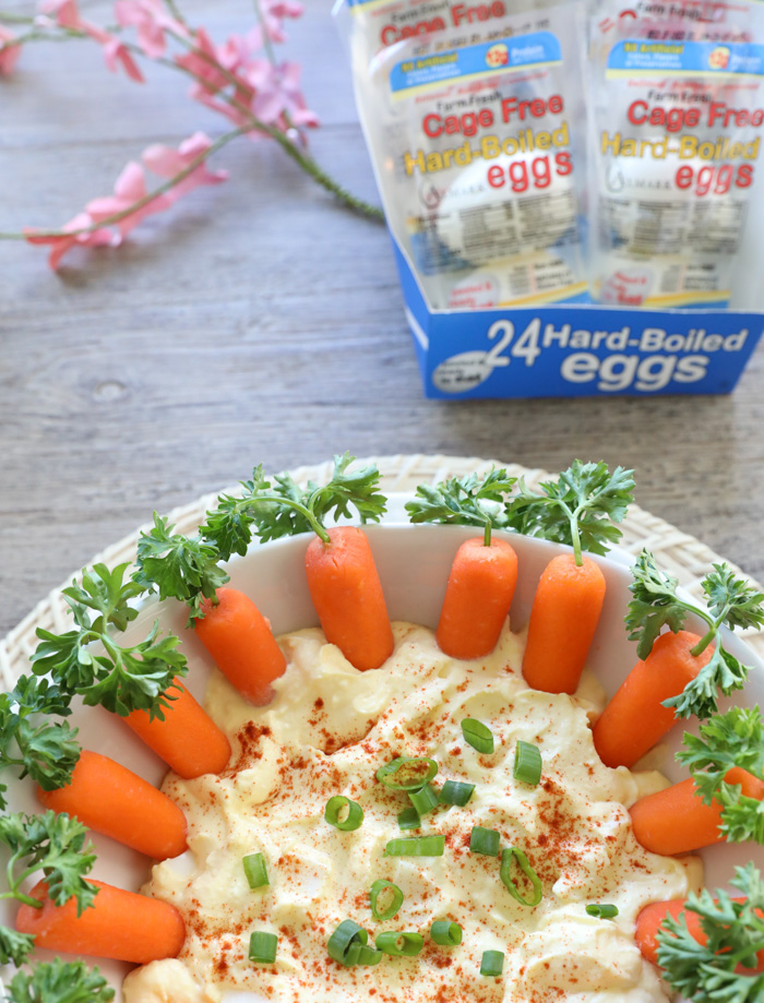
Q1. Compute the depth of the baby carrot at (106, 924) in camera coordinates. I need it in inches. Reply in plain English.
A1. It's roughly 15 inches from the lens.

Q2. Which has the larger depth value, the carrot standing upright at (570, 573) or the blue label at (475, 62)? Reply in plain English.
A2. The blue label.

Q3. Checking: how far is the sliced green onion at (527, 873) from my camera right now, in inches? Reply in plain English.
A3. 16 inches or so.

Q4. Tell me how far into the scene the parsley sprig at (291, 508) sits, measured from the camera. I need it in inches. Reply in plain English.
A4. It's about 17 inches away.

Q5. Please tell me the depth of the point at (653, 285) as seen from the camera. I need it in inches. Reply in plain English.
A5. That's 22 inches.

